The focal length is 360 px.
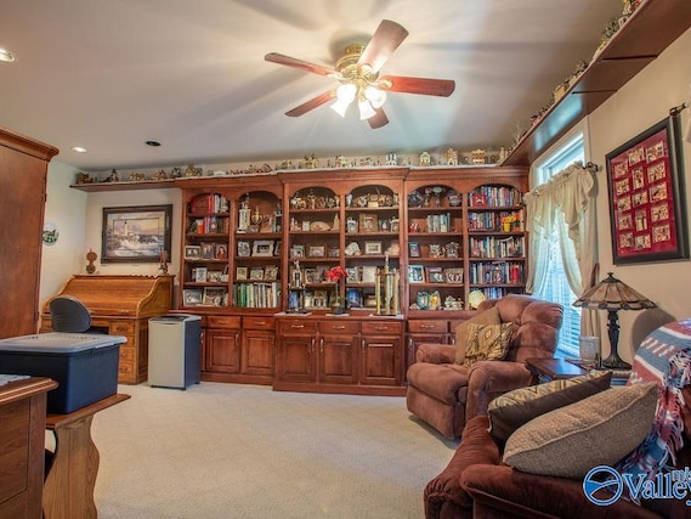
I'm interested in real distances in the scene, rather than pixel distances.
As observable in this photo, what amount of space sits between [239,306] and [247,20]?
3.11 metres

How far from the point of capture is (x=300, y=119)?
136 inches

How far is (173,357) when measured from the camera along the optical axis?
4.01 m

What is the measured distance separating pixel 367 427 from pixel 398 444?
38 cm

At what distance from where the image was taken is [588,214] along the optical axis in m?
2.72

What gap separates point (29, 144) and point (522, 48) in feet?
9.08

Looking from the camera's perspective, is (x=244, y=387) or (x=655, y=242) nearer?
(x=655, y=242)

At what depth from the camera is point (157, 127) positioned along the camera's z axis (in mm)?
3624

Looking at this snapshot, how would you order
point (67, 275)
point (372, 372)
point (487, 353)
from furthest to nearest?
point (67, 275) → point (372, 372) → point (487, 353)

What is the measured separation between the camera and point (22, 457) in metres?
1.04

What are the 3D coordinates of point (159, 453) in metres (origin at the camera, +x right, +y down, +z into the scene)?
(-1.27, 1.32, 2.47)

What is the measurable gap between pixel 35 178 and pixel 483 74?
2810mm

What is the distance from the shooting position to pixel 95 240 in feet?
16.6

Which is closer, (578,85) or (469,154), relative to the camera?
(578,85)

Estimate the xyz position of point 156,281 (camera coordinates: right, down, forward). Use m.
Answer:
(-2.33, 0.27, 4.47)

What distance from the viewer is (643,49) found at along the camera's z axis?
1958 millimetres

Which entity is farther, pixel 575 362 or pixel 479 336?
pixel 479 336

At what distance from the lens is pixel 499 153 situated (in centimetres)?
417

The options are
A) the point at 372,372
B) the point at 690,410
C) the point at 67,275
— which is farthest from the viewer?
the point at 67,275

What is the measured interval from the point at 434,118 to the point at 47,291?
198 inches

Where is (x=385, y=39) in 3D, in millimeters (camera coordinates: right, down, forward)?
(206, -1133, 1882)

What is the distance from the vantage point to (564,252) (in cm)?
306

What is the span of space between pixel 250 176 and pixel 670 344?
406 cm
